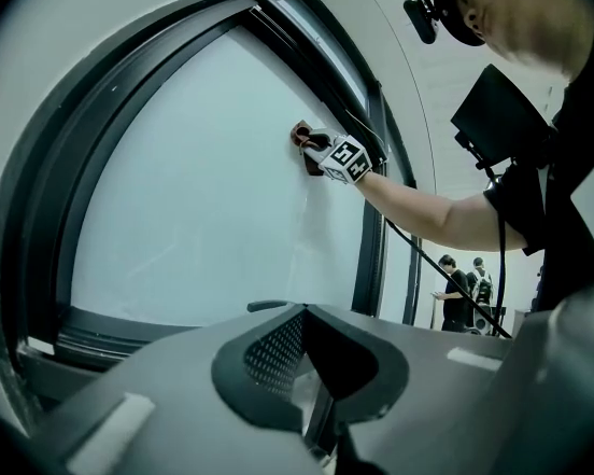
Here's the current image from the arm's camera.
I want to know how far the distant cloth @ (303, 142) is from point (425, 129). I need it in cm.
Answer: 184 cm
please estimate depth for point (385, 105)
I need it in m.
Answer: 1.08 m
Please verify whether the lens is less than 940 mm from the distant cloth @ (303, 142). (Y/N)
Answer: Y
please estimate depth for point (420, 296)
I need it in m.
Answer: 2.38 m
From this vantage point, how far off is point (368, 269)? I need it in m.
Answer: 0.65 m
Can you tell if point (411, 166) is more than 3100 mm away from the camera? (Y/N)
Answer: N
